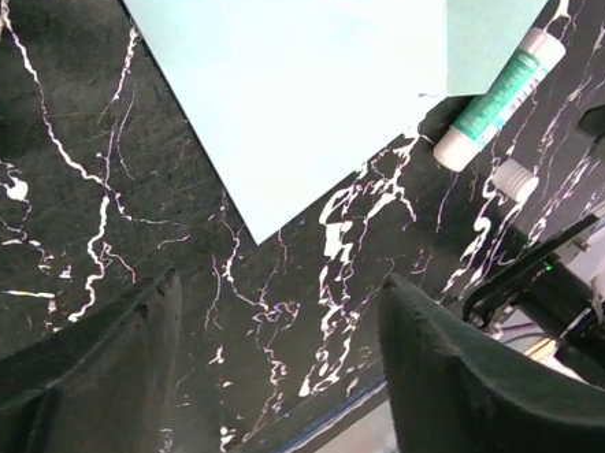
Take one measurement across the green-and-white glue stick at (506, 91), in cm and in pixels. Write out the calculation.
Physical size ≈ 7.7 cm
Edges: (445, 166), (552, 35)
Apparent size = √((552 − 445)² + (166 − 35)²) = 169 px
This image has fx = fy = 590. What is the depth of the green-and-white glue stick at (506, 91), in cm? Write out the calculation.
Distance from the camera = focal length × physical size / apparent size = 590 × 7.7 / 169 = 26.9 cm
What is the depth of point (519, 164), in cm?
39.1
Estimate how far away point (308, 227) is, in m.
0.28
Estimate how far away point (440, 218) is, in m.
0.36
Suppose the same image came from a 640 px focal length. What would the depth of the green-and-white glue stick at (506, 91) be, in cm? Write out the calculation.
Distance from the camera = focal length × physical size / apparent size = 640 × 7.7 / 169 = 29.2 cm
